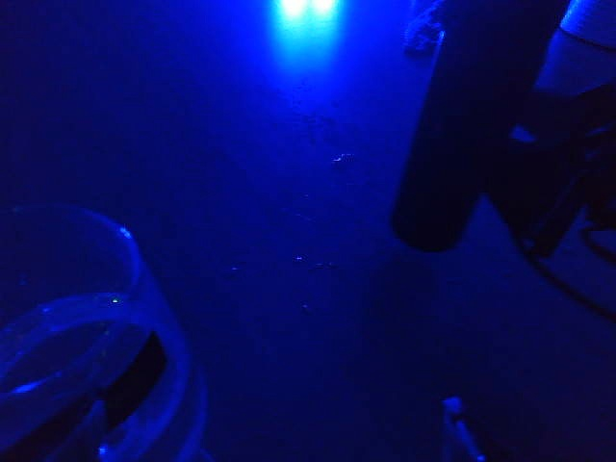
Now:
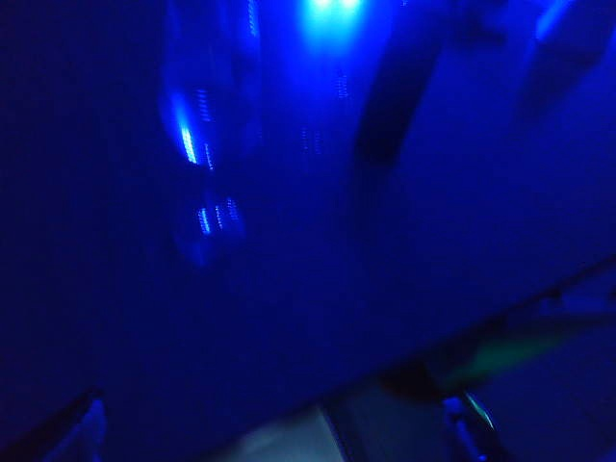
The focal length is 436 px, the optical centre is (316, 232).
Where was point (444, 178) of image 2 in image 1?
[505, 287]
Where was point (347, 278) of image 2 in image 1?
out of view
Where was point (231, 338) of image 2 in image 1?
out of view
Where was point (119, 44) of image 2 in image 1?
[26, 152]
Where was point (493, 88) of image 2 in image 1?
hidden
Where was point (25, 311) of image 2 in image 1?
out of view
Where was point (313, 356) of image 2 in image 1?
out of view
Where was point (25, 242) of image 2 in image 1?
out of view
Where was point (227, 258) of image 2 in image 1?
out of view
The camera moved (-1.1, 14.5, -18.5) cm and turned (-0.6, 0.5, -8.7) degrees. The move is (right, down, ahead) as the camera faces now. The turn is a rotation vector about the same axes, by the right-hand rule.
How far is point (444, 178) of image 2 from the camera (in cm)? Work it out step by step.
Match in image 1: (505, 287)
Lens distortion: small
With the camera's turn undone = (505, 287) rotated by (0.6, -0.5, 8.7) degrees = (490, 310)
Parallax in y = 310 − 178 = 132 px
Pixels from centre = 310 − 232 = 78 px
Depth = (focal length × move down − pixels from centre × move ahead) / parallax = (436 × 14.5 − 78 × (-18.5)) / 132 = (6322 − (-1443)) / 132 = 7765 / 132 = 58.8 cm
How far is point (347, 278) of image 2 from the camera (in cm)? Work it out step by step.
Match in image 1: out of view, so can't triangulate
Depth by eye ≈ 45.0 cm
